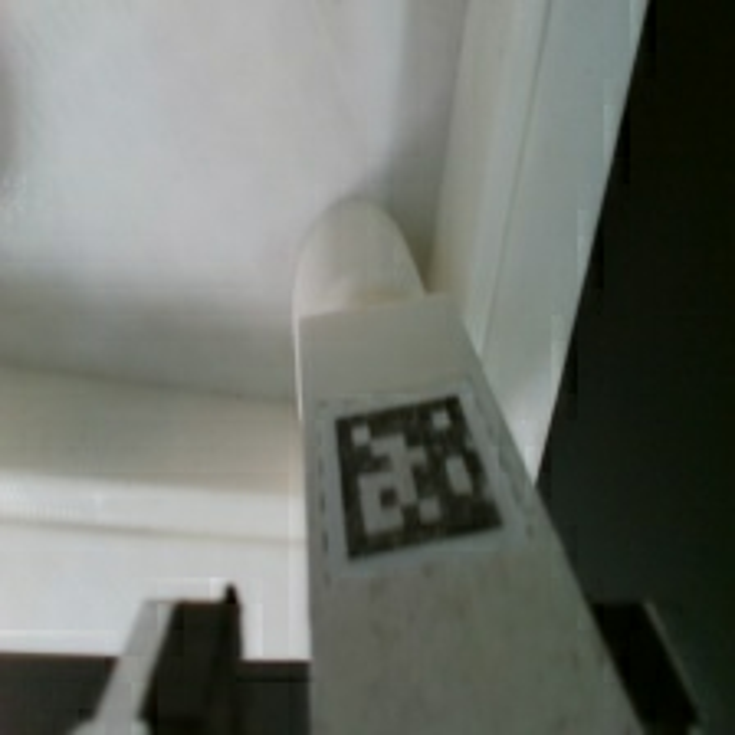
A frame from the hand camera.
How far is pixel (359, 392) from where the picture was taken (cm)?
8.9 cm.
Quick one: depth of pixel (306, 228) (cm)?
13.2 cm.
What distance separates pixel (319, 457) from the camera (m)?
0.080 m.
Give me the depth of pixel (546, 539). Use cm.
6.7 cm.
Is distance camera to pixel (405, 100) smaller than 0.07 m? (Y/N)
N.
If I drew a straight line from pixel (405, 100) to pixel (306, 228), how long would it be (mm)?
30 mm.
